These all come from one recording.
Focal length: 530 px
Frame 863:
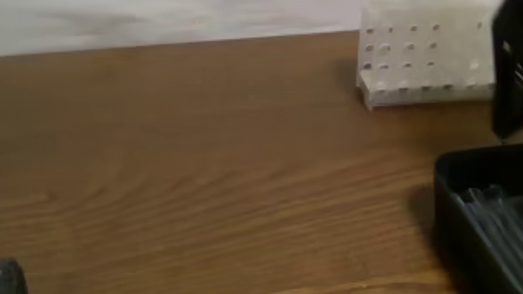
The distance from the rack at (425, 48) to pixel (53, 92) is 365 millimetres.
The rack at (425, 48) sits 468 millimetres from the camera.
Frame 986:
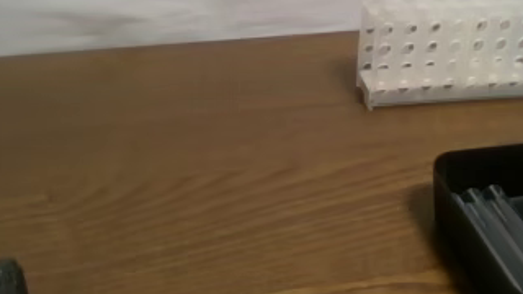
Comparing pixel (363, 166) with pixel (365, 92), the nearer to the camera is pixel (363, 166).
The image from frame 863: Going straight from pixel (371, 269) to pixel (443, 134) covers 173 millimetres.
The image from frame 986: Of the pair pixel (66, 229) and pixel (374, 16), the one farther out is pixel (374, 16).
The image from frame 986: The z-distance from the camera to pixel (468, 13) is 460 millimetres.
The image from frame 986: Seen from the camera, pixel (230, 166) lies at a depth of 426 millimetres.
